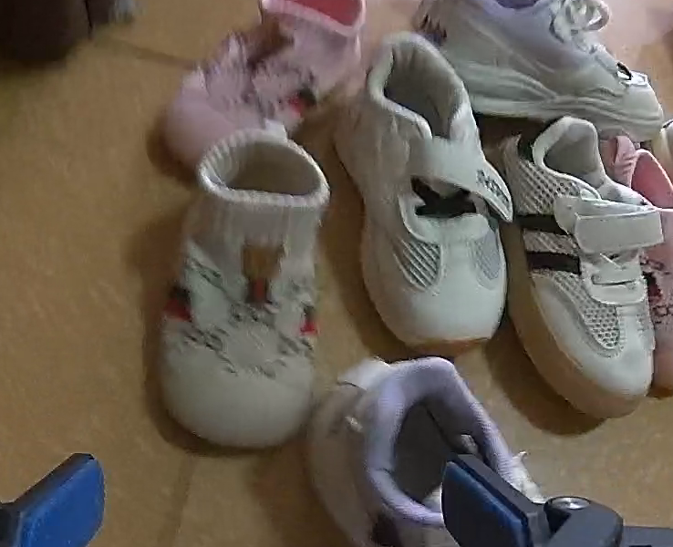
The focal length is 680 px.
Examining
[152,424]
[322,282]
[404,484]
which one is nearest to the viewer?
[404,484]

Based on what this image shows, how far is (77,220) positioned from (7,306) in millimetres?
58

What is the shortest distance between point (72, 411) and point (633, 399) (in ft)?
0.881

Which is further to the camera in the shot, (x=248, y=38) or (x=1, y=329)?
(x=248, y=38)

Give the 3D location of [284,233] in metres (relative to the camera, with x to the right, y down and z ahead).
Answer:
(-0.022, -0.017, 0.284)

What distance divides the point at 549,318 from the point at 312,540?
152mm

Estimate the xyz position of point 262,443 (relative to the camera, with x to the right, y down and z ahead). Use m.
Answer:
(-0.031, 0.072, 0.284)

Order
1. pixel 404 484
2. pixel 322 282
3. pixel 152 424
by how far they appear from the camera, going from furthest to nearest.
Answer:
1. pixel 322 282
2. pixel 152 424
3. pixel 404 484

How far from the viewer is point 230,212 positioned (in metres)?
0.279

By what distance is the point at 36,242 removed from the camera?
0.317m

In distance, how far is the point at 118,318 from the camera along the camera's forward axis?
309 millimetres

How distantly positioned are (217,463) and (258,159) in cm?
13.5

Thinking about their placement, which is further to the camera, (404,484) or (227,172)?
(227,172)

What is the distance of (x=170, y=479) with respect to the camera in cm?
28.0

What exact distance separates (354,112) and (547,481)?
21.2 cm

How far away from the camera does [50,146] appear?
0.345 m

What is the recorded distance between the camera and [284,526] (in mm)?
282

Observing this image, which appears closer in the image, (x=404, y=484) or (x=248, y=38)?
(x=404, y=484)

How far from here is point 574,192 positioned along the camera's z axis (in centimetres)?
32.7

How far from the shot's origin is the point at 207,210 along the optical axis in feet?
0.926

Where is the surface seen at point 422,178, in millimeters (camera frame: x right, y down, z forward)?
(40, -44, 314)

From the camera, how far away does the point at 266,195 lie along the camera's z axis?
279 millimetres

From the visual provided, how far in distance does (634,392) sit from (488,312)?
0.286 ft
